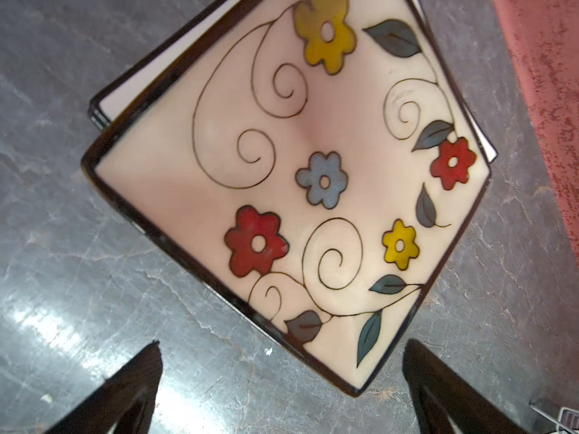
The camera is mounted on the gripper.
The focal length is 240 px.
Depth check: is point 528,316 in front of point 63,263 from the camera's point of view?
nope

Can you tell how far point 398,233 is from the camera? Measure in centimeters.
~18.8 cm

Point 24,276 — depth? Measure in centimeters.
~12.9 cm

